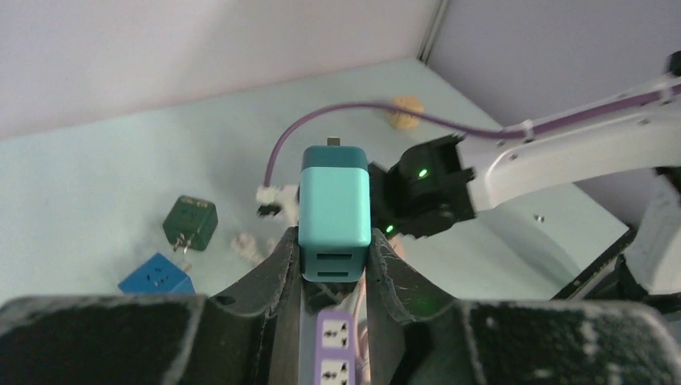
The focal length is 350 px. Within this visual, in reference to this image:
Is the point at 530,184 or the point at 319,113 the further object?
the point at 319,113

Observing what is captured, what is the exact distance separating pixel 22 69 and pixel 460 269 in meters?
0.77

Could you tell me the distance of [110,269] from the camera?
47.3 centimetres

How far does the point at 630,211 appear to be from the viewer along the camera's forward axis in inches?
30.26

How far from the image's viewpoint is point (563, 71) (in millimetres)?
782

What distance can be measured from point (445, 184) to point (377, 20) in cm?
71.2

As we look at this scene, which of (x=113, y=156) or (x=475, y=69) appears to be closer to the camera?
(x=113, y=156)

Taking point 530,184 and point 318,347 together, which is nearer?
point 530,184

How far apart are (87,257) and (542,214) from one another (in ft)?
2.62

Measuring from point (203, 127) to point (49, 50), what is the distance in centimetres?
25.3

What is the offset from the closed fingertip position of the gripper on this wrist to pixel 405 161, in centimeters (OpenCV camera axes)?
(6.5, -4.9, 19.6)

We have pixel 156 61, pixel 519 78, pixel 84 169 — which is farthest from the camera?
pixel 519 78

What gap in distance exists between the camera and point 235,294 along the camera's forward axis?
0.255 feet

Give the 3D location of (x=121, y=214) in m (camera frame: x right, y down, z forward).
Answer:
(-0.343, 0.033, 0.530)

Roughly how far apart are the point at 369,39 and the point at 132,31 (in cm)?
55.4

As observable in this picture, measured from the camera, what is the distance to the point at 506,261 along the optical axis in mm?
607

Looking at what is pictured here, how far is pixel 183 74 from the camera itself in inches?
27.04

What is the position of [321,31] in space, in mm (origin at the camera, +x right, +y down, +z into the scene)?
(-50, -379, 805)

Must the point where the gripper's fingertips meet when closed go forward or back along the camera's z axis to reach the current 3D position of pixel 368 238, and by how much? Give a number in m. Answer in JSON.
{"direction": "back", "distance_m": 0.028}

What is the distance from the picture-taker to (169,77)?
2.214 feet

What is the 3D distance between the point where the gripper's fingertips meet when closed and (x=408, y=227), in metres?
0.20

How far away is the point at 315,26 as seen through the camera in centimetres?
78.4

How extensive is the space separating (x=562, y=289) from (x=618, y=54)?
49.2 centimetres

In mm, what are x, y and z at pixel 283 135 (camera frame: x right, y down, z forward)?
(-117, -114, 676)

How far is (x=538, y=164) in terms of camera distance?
0.966 feet

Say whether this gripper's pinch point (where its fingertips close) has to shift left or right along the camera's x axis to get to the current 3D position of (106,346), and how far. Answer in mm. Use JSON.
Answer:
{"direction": "left", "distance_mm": 19}

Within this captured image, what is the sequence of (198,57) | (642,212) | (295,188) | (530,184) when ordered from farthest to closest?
(642,212), (198,57), (295,188), (530,184)
